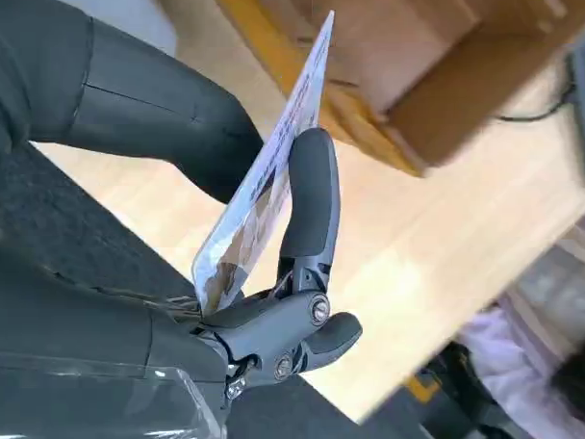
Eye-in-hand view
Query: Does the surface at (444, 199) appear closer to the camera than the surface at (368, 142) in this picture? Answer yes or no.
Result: No.
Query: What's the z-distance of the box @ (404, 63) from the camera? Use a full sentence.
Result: The box @ (404, 63) is at a depth of 9.8 inches.
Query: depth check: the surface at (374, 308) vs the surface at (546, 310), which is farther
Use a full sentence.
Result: Of the surface at (374, 308) and the surface at (546, 310), the camera is farther from the surface at (546, 310).
